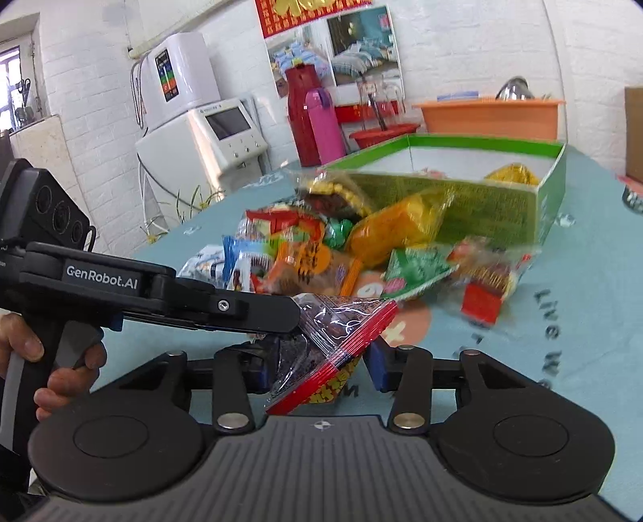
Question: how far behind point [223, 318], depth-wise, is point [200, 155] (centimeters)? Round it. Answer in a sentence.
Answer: Relative to the camera, point [200, 155] is deeper than point [223, 318] by 69 centimeters.

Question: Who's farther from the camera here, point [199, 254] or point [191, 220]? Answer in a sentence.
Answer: Of point [199, 254] and point [191, 220], the camera is farther from point [191, 220].

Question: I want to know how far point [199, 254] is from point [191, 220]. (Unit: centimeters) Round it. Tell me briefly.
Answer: The distance of point [199, 254] from point [191, 220] is about 37 centimeters.

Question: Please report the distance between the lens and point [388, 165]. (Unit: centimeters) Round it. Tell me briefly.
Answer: The depth at point [388, 165] is 46 centimeters.

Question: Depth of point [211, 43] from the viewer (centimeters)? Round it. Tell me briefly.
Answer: Point [211, 43] lies at roughly 82 centimeters from the camera.

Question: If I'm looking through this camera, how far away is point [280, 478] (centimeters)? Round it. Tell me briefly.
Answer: The distance between the lens and point [280, 478] is 4 centimeters.

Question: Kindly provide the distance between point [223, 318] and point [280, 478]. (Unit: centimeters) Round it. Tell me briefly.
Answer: The distance of point [223, 318] from point [280, 478] is about 9 centimeters.

